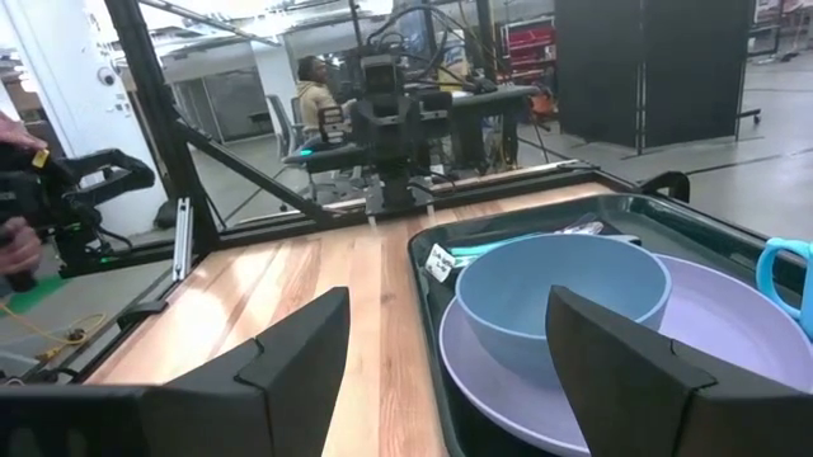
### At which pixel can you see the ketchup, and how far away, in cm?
I can't spot any ketchup.

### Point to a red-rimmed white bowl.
I can't find the red-rimmed white bowl in this picture.

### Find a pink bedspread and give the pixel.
I don't see the pink bedspread anywhere in the frame.

